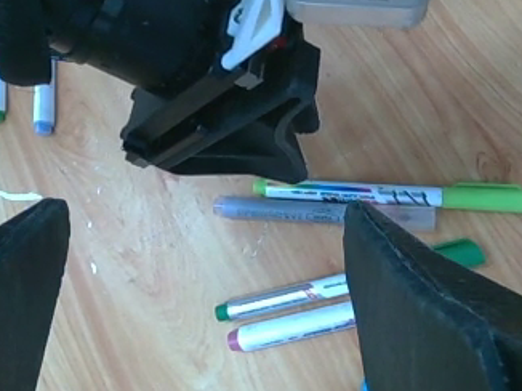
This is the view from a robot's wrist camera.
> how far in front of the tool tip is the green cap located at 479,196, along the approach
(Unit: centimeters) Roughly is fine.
Something like 10 centimeters.
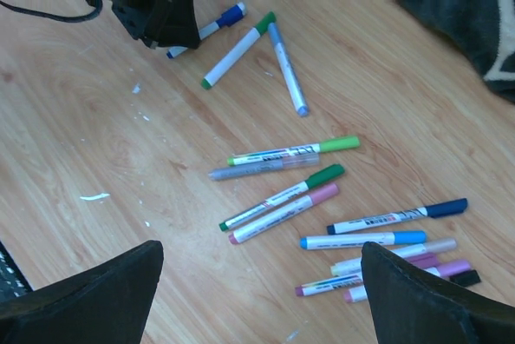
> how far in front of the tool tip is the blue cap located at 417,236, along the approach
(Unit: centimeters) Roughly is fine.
Something like 11 centimeters.
